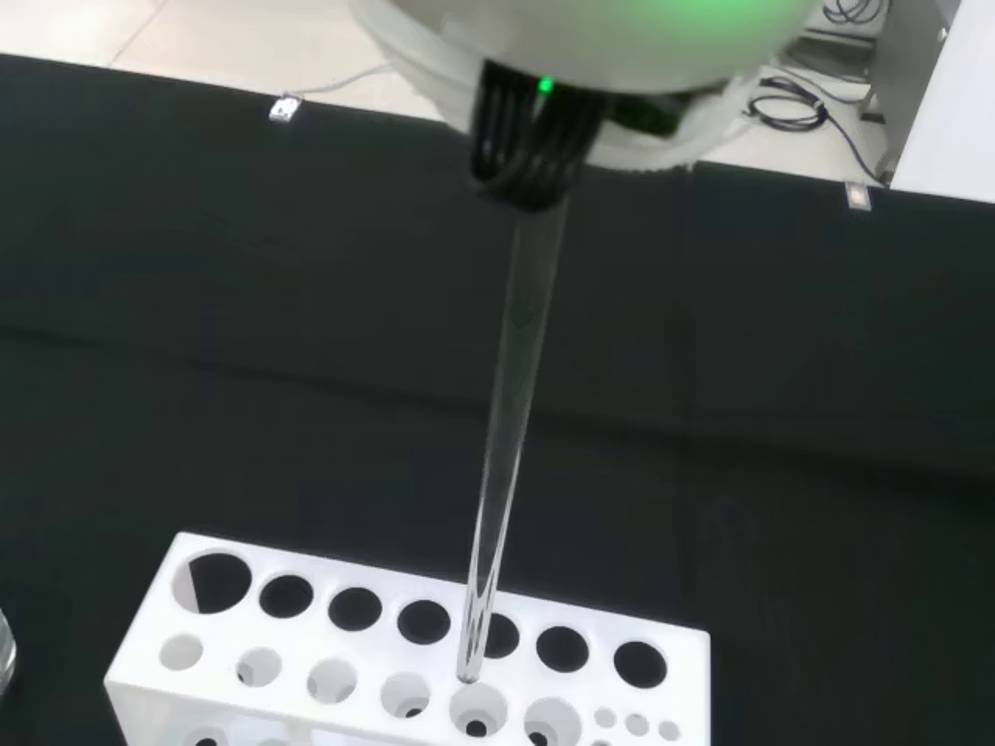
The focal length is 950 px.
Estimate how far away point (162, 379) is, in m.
0.588
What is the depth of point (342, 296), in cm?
66.2
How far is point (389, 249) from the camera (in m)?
0.706
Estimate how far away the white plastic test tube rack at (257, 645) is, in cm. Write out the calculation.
Actual size ~ 23.0 cm
Opposite edges: (125, 639), (708, 639)
Apparent size = 708 - 125 = 583 px
Depth = focal length * actual size / apparent size = 950 * 23.0 / 583 = 37.5 cm
